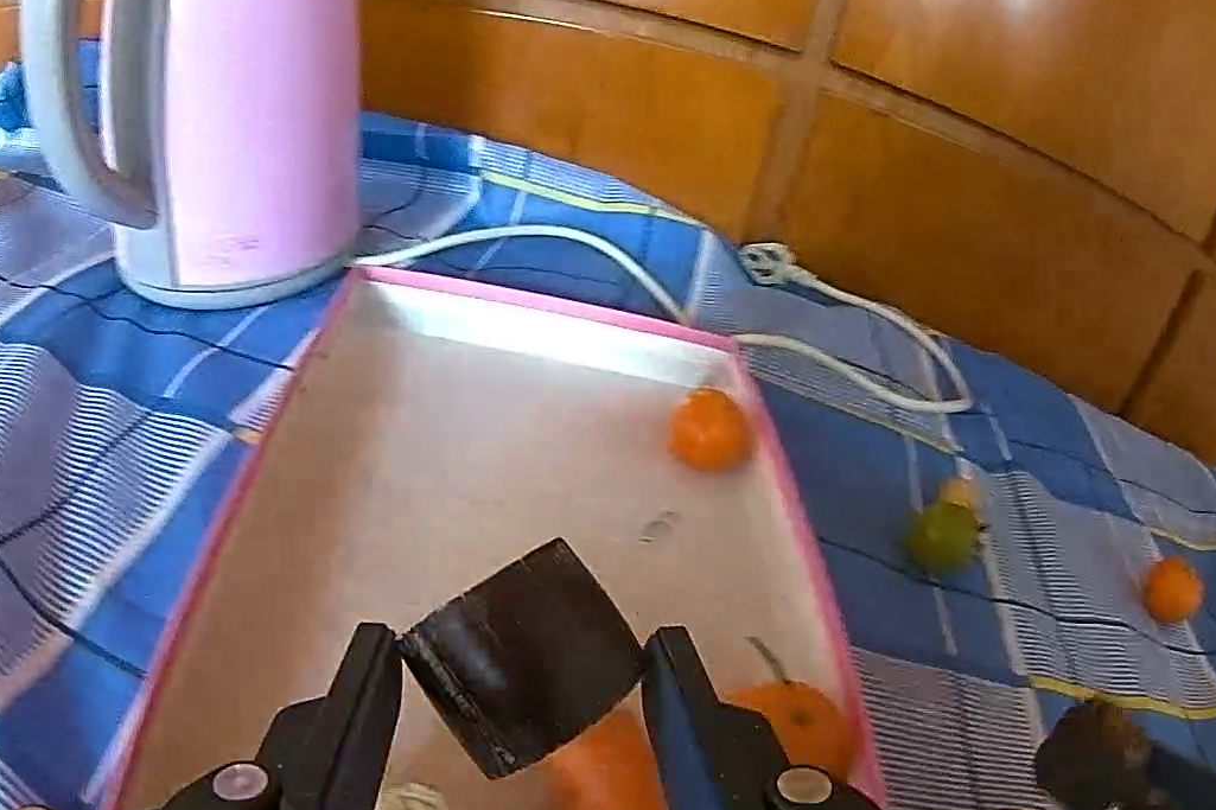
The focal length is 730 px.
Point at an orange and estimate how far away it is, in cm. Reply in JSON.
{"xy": [712, 435], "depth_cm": 29.0}
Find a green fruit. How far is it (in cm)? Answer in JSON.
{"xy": [942, 537], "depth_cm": 27.5}
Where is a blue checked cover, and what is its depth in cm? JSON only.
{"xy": [33, 505], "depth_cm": 22.4}
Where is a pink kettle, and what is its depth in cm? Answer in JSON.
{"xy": [224, 158], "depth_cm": 30.0}
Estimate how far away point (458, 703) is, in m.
0.107
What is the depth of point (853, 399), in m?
0.374
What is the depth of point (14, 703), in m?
0.162
